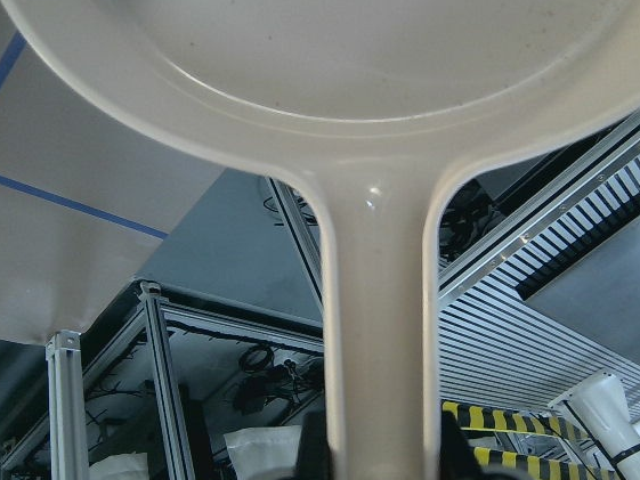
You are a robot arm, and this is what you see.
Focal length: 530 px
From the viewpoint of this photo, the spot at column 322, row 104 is 15.9 cm away.
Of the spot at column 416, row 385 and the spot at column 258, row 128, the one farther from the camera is the spot at column 258, row 128.
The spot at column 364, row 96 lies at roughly 15.8 cm from the camera.
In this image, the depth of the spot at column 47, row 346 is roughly 82.2 cm.
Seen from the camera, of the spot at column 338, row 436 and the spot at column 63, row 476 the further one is the spot at column 63, row 476.
